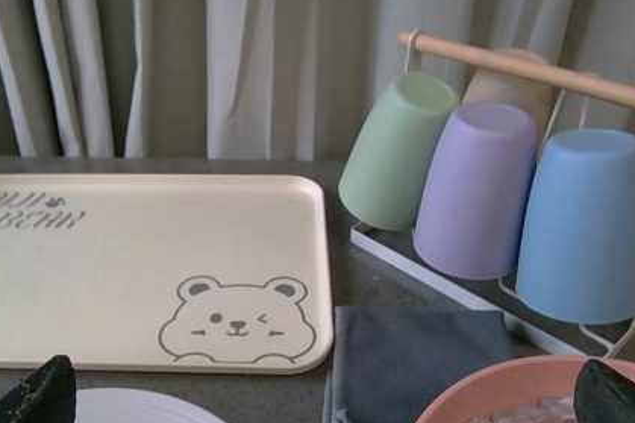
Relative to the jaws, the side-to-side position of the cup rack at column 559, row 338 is 19.2 centimeters right.
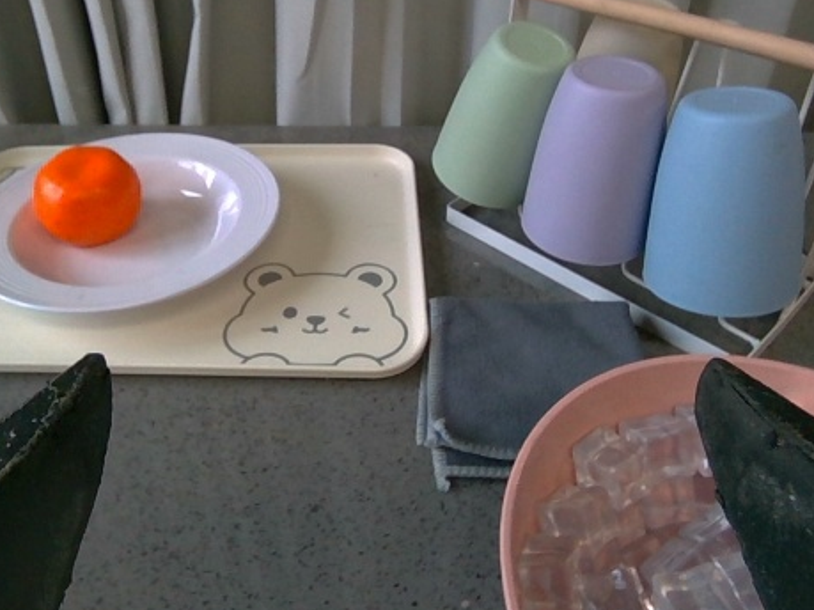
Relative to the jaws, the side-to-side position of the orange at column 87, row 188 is 18.7 centimeters left.
